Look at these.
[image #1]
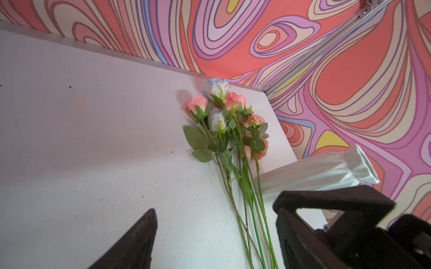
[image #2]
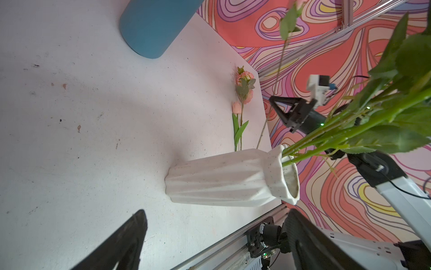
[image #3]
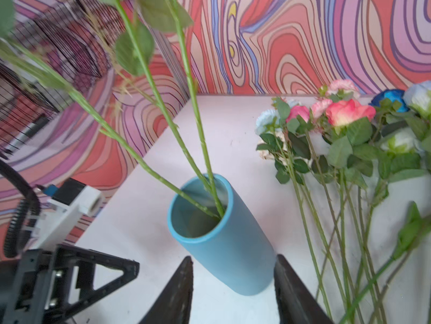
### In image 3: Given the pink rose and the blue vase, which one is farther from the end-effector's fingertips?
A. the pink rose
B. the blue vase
A. the pink rose

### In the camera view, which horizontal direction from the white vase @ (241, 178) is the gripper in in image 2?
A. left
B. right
A. left

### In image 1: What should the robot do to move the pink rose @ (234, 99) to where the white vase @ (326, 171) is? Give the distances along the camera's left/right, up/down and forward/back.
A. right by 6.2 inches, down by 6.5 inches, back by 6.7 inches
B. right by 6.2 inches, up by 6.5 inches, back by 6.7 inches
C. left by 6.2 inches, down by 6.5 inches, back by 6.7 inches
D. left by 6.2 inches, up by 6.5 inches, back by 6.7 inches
A. right by 6.2 inches, down by 6.5 inches, back by 6.7 inches

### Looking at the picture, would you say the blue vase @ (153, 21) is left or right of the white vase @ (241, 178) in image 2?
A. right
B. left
B. left

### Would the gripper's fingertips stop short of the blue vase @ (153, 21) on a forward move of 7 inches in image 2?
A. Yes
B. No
A. Yes

